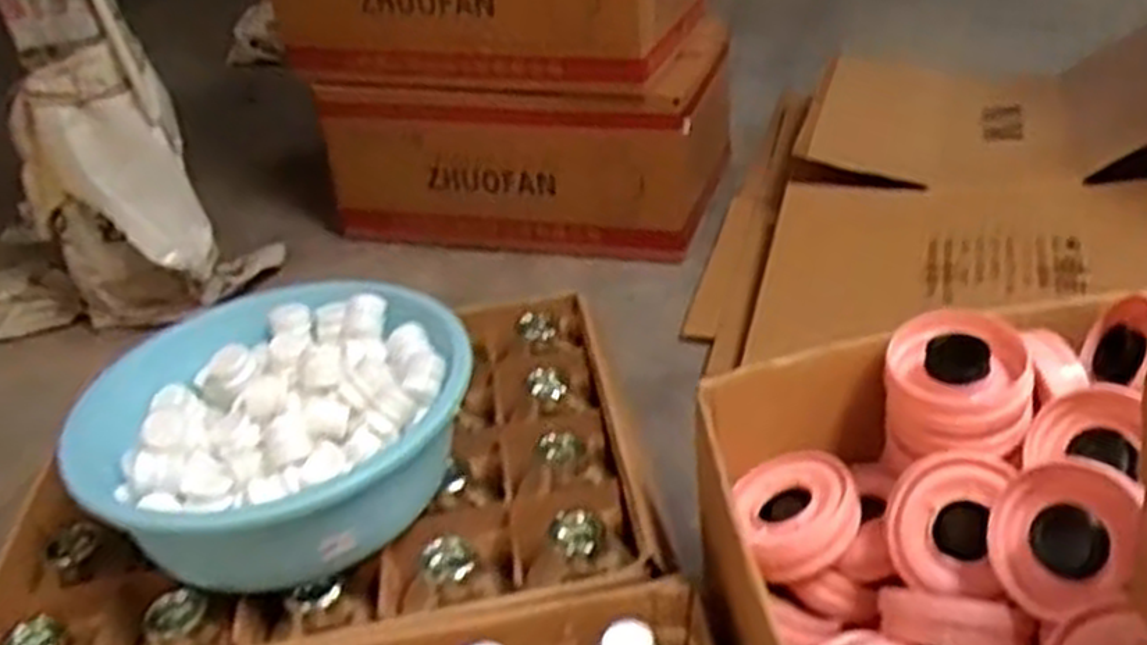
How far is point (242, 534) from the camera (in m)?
0.98
